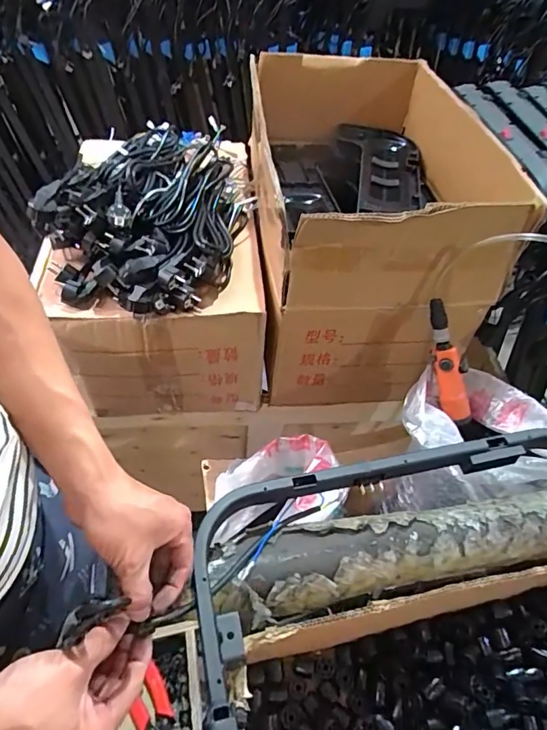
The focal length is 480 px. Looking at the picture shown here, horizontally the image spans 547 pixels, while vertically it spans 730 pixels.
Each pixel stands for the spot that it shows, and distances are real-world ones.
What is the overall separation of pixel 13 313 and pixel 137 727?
0.596 meters

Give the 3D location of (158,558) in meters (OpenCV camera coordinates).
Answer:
(-0.100, 0.169, 0.416)

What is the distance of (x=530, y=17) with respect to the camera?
177.2cm

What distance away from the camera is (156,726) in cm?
64.2

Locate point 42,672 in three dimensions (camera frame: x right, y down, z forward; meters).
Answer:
(-0.164, 0.219, 0.338)

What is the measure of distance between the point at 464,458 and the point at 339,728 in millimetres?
321

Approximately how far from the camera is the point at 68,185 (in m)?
0.720

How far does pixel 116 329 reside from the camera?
2.311 ft

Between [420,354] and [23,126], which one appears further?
[23,126]

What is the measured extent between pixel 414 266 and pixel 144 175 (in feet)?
1.492

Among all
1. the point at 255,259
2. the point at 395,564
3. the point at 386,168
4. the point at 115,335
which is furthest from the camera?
the point at 386,168

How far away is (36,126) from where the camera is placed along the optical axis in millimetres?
1632

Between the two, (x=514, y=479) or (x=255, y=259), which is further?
(x=255, y=259)

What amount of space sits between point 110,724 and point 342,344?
0.592 metres

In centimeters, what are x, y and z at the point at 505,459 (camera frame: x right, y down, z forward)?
(27.7, 11.3, 56.9)

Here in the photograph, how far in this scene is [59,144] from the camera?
5.488 ft

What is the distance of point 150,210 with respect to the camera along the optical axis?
2.535 ft

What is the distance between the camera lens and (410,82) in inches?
38.99

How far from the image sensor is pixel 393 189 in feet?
3.172

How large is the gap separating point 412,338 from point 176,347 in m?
0.396

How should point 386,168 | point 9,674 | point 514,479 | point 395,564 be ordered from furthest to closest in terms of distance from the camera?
1. point 386,168
2. point 514,479
3. point 395,564
4. point 9,674

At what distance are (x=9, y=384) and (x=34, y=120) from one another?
5.312ft
